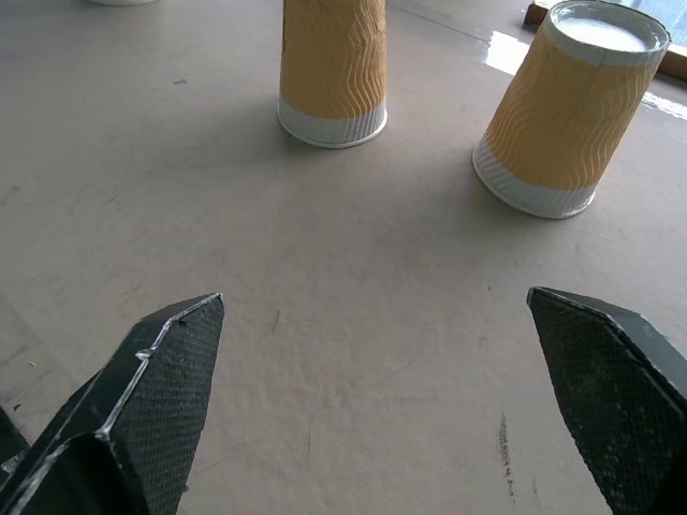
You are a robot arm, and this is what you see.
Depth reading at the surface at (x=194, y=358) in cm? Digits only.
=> 8.3
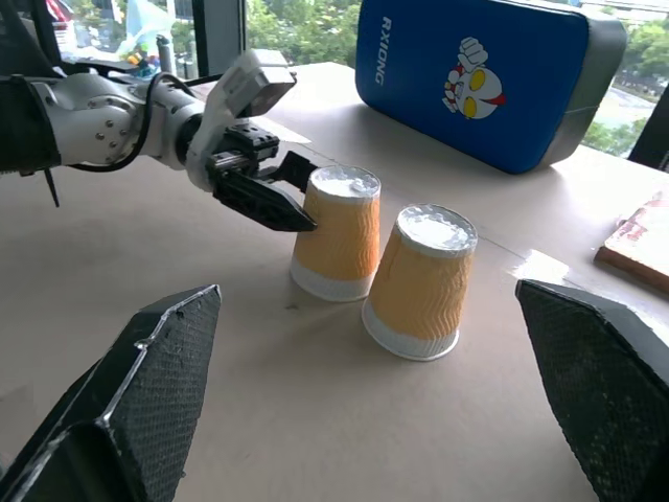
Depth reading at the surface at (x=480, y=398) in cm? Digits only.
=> 25.7
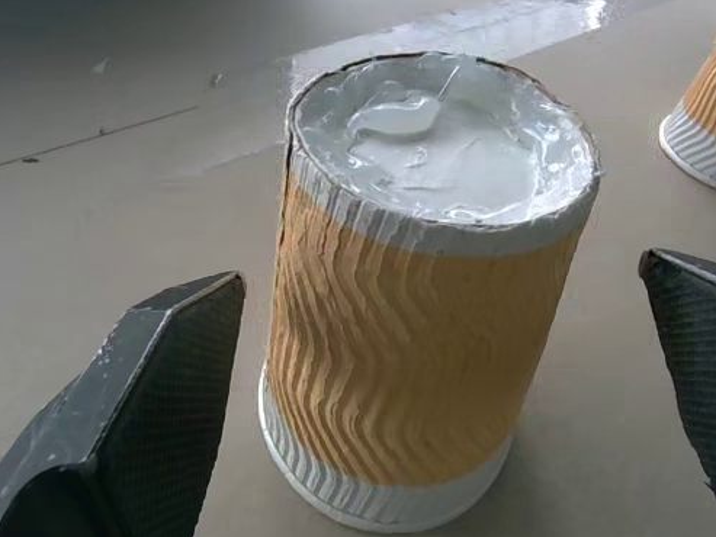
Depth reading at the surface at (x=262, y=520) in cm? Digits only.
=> 12.8
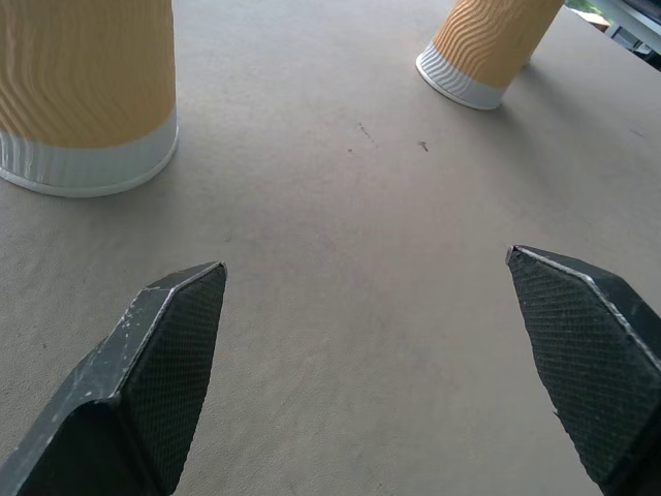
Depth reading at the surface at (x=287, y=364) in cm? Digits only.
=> 13.0
